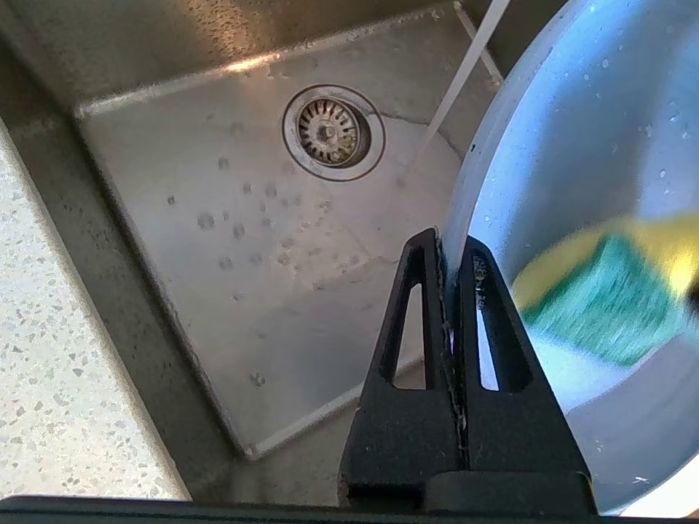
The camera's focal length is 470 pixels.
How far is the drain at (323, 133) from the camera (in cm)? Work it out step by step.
Real size ≈ 11.4 cm
Opposite edges: (283, 133), (384, 133)
Apparent size = 384 − 283 = 101 px
Depth = focal length × real size / apparent size = 470 × 11.4 / 101 = 53.0 cm
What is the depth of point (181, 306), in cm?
44.5
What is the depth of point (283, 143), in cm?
49.8
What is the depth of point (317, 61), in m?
0.525
